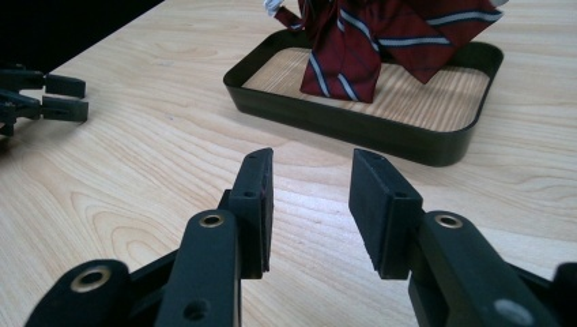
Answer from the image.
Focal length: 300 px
How far away from the viewer does the tray seen at (340, 124) sit?
I'd say 8.0 inches.
How far away from the viewer does the spot at pixel (260, 47) sit?
I'd say 11.4 inches.
How far away from the viewer does the necktie seen at (361, 41) sit?
I'd say 8.7 inches.
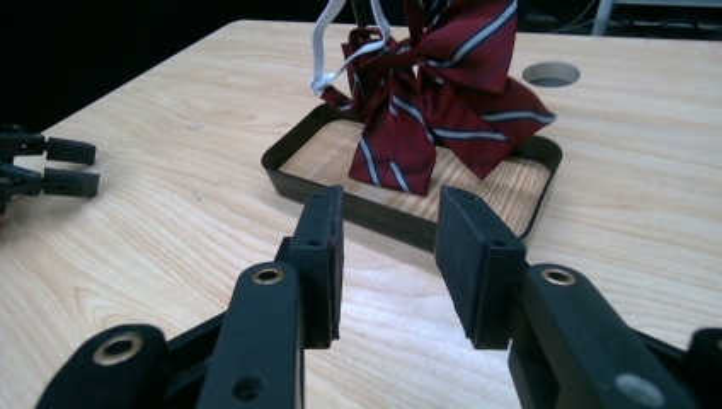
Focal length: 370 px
How far away from the viewer does the spot at pixel (160, 198) sit?
I'd say 12.9 inches.
How far away from the viewer does the tray seen at (401, 218) sit?
I'd say 8.8 inches.
How far away from the viewer does the white elastic strap seen at (319, 48) sit?
I'd say 9.3 inches.
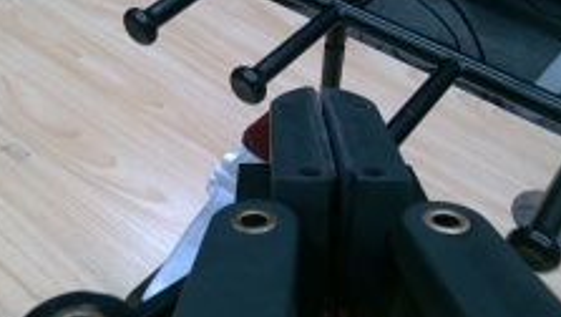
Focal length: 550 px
How far away from the viewer does the rack seen at (446, 51) sit?
I'd say 6.7 inches.
How far away from the viewer does the spot at pixel (81, 212) sit?
I'd say 13.9 inches.
How far away from the viewer does the spot at pixel (257, 69) sit?
I'd say 6.4 inches.
